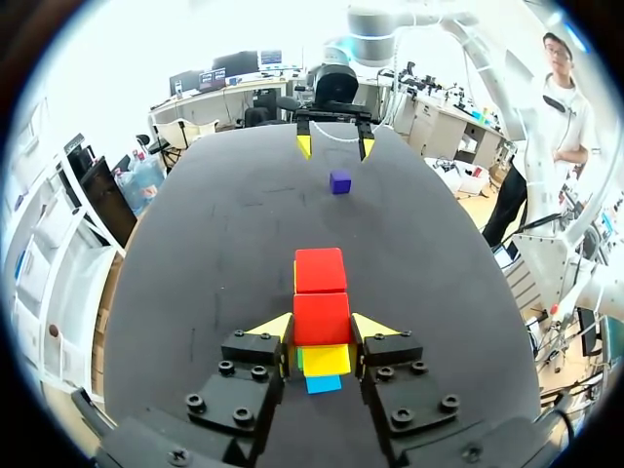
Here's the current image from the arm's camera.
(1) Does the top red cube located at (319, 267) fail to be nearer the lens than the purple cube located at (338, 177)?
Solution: no
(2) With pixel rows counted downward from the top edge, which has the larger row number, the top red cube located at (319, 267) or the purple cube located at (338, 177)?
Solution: the top red cube
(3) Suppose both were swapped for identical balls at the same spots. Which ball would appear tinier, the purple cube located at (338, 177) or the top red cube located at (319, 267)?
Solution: the purple cube
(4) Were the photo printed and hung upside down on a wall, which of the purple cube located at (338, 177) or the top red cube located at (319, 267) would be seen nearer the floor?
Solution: the purple cube
